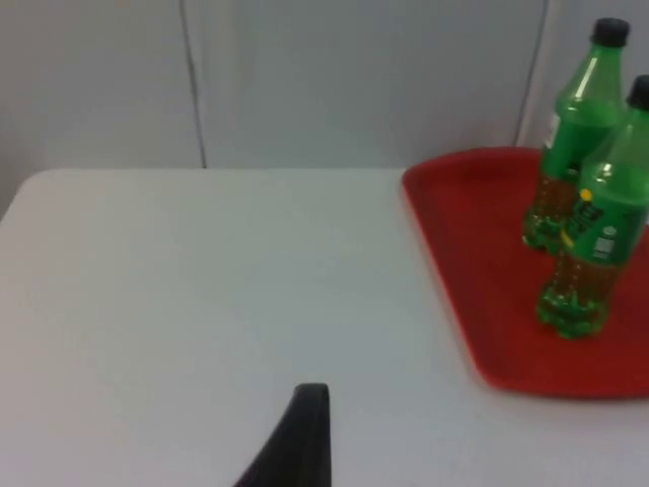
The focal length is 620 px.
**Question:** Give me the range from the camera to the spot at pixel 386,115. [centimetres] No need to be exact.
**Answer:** about 75 centimetres

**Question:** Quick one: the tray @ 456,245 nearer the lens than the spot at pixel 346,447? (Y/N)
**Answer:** N

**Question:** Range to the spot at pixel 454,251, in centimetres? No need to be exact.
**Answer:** about 67 centimetres

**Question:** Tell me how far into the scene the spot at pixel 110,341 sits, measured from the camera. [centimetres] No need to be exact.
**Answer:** about 55 centimetres

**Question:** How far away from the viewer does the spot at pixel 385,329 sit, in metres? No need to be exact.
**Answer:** about 0.58 metres

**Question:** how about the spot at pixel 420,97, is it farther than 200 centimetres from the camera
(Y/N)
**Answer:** N

